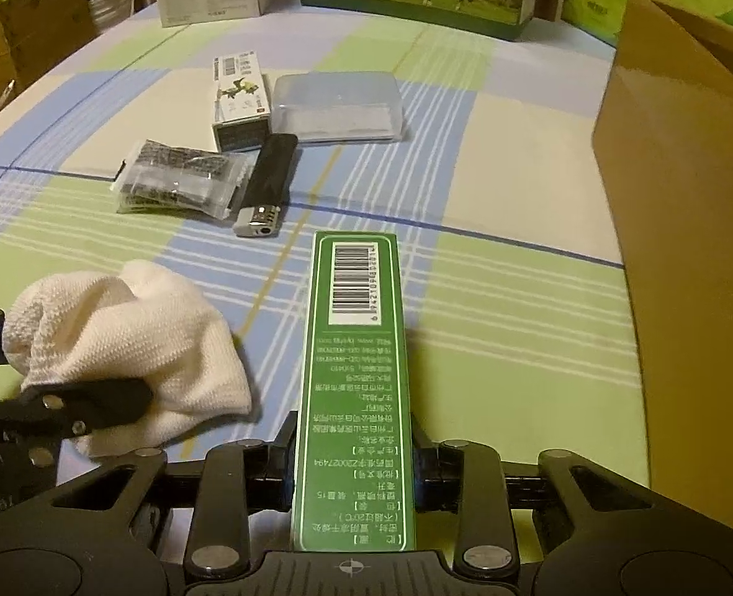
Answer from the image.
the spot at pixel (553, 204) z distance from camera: 26.4 cm
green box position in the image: (354, 374)
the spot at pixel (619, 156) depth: 24.8 cm
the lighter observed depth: 26.1 cm
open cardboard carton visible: true
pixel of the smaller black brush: no smaller black brush in this image
